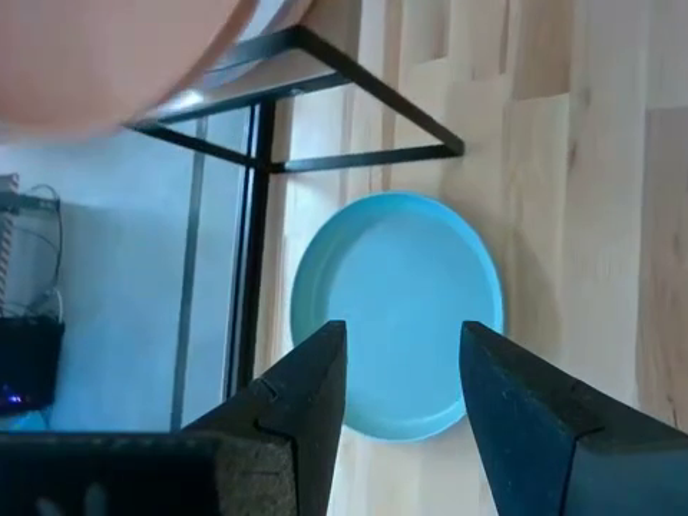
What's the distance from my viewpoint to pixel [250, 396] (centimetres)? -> 6.9 centimetres.
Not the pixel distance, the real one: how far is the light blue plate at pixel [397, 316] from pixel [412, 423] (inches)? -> 3.2 inches.
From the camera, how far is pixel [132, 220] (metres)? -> 2.246 metres.
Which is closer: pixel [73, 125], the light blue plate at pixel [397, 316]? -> Pixel [73, 125].
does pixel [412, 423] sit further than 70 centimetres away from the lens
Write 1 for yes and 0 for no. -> 0
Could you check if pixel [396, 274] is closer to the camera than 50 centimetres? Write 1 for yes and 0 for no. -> 1
